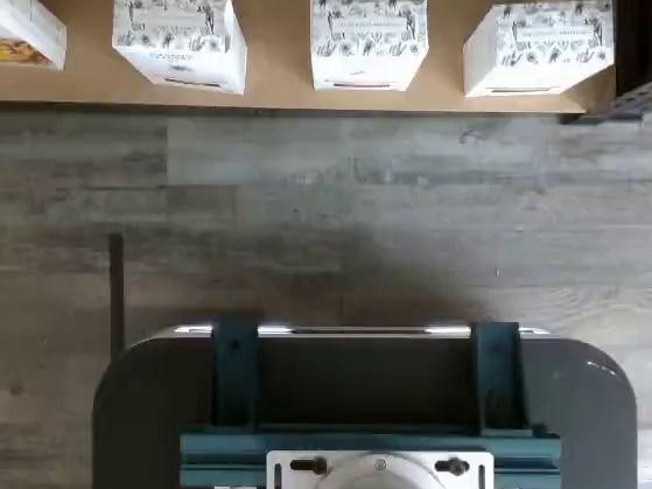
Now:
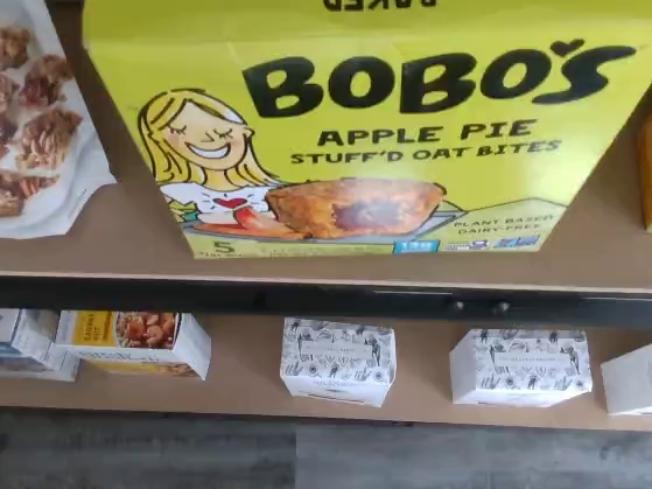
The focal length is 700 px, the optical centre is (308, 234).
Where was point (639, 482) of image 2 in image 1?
[494, 163]
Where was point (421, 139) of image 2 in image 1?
out of view
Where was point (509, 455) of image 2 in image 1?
[373, 142]
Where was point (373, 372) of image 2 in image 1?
[208, 41]
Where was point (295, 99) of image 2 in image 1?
out of view
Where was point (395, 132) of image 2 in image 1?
out of view
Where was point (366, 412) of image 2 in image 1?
[229, 99]
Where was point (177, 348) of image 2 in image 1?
[2, 17]
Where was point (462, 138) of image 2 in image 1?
out of view
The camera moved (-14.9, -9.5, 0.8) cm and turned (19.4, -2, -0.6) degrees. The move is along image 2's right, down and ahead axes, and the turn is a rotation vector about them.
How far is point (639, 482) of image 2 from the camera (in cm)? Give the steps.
Same point in image 1: (494, 163)
Lens distortion: small
Corrected for the turn = (494, 163) rotated by (-19.4, 2, 0.6) degrees = (525, 406)
Shift in x = 525 - 639 = -114 px
Pixels from centre = 525 - 308 = 217 px
Depth = (focal length · move right - pixels from centre · move ahead) / shift = (700 · (-14.9) - 217 · 0.8) / (-114) = (-10430 - 173.6) / (-114) = -10603.6 / (-114) = 93.0 cm
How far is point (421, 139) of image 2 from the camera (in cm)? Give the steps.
Same point in image 1: out of view, so can't triangulate
Depth by eye ≈ 22.0 cm
